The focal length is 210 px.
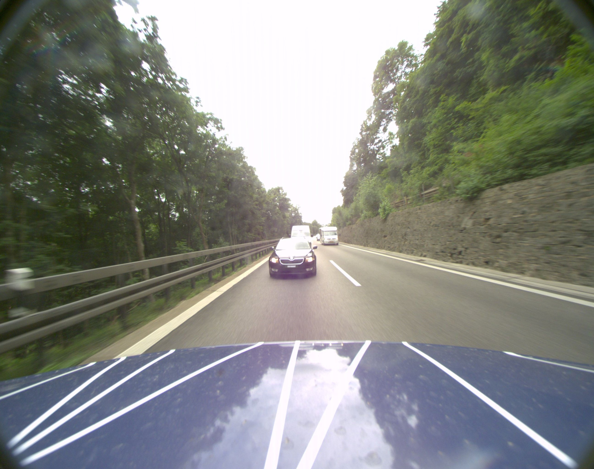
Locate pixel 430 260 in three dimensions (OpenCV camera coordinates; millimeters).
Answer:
(6812, 1221, 10773)

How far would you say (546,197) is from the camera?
613cm

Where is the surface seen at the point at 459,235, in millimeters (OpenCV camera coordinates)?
(7084, -82, 9182)

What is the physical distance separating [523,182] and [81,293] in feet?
40.5

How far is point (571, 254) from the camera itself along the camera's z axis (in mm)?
5263

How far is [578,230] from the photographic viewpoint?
5.23m

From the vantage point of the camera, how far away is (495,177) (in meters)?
8.42

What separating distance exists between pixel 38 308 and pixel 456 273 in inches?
431

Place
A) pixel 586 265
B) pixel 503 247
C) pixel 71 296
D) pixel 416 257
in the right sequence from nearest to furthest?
pixel 71 296
pixel 586 265
pixel 503 247
pixel 416 257

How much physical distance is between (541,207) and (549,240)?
1.06m

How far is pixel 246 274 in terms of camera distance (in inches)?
365

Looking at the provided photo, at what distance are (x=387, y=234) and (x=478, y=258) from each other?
29.5 feet

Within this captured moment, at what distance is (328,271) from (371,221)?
47.3 ft

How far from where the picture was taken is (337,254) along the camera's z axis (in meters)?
16.7

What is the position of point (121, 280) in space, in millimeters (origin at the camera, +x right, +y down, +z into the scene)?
(-3426, 837, 4037)

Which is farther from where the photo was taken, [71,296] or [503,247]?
[503,247]

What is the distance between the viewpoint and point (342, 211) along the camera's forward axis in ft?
129

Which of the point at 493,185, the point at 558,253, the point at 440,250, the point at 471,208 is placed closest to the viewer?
the point at 558,253

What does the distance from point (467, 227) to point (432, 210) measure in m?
2.90

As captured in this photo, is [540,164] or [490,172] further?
[490,172]

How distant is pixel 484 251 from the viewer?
771 centimetres

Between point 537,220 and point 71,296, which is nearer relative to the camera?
point 71,296

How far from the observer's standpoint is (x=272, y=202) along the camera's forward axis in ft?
139
